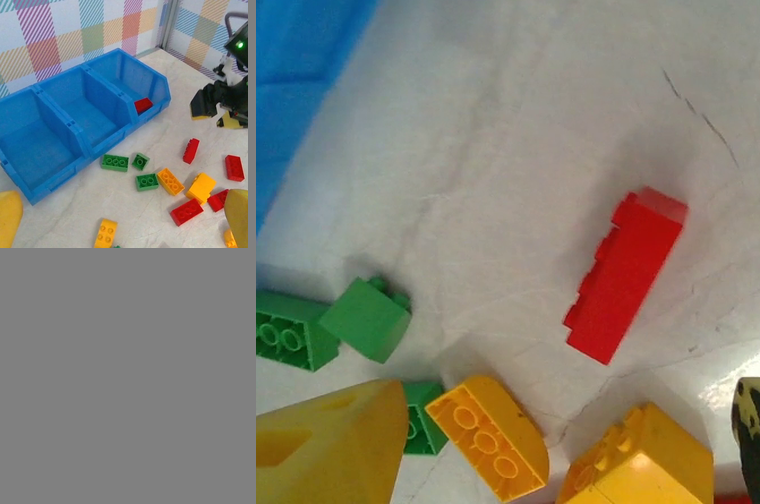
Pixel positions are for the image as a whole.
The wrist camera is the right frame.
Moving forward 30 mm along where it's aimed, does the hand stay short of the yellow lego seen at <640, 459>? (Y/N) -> Y
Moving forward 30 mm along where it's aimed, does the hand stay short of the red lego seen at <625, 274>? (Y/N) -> Y
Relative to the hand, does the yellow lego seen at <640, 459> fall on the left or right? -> right
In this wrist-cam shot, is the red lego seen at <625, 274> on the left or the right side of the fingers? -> right
